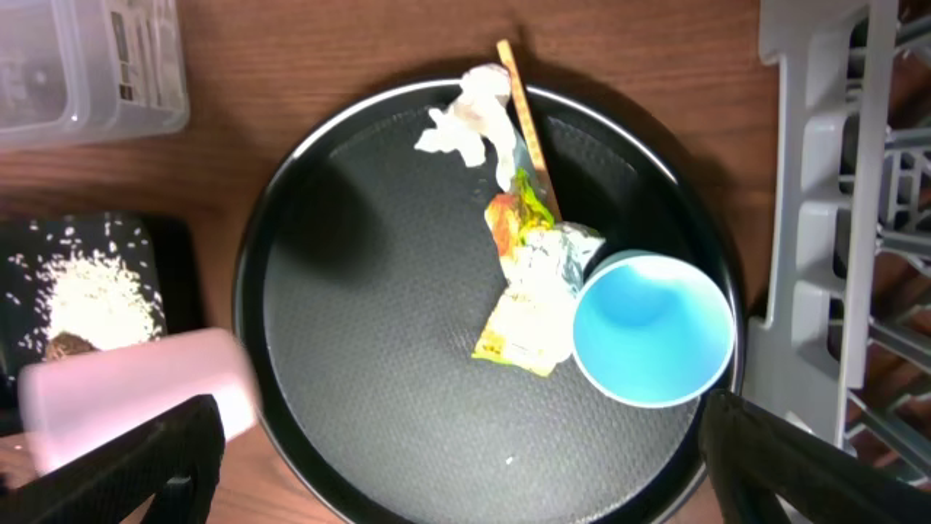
> Drag the light blue cup horizontally toward the nearest side edge of the frame. Which of its sides is at the front, right or left?
right
> Is the light blue cup inside a full-height crop that spans from the image's right edge to the gripper?
yes
